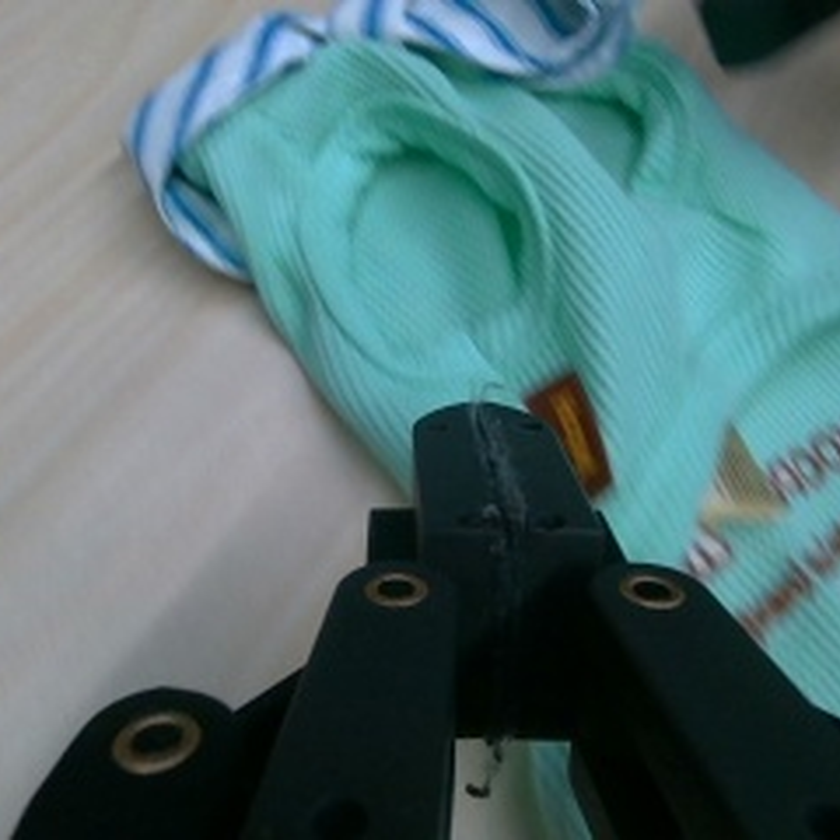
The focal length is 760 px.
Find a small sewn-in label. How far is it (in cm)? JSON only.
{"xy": [561, 404], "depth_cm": 16.6}
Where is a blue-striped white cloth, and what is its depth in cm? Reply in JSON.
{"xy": [537, 50], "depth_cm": 19.6}
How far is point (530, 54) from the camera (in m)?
0.195
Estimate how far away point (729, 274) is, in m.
0.195
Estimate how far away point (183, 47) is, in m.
0.221
